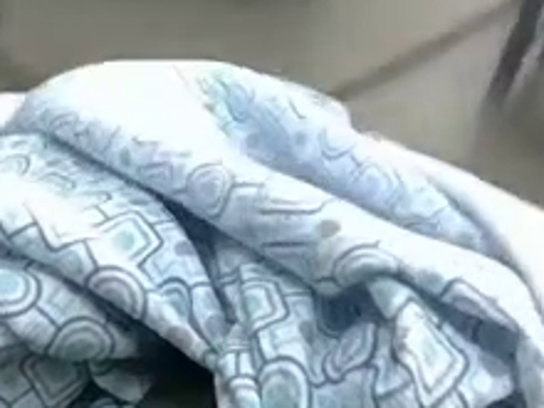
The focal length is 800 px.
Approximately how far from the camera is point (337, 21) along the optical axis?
328.3cm

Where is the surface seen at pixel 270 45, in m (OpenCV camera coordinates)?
(-0.014, -0.585, 3.018)

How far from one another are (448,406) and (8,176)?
0.058 metres

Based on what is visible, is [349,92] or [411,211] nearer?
[411,211]

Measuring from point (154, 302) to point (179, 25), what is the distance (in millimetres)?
3048

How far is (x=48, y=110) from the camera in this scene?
0.104 m

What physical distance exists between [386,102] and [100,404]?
9.072 ft

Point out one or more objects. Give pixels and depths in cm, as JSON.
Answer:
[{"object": "shirt", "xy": [263, 391], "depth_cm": 8.2}]

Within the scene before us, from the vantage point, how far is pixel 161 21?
3.055 meters

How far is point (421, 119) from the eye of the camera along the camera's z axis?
274.9cm

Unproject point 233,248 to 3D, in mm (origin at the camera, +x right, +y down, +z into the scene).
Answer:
(-5, 5, 96)

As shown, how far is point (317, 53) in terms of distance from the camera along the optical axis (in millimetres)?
3018

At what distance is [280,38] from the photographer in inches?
121.49

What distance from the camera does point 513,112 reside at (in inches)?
114.22

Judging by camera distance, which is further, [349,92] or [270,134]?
[349,92]

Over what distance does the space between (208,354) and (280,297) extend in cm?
1.1

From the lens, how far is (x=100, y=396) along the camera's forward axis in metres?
0.095
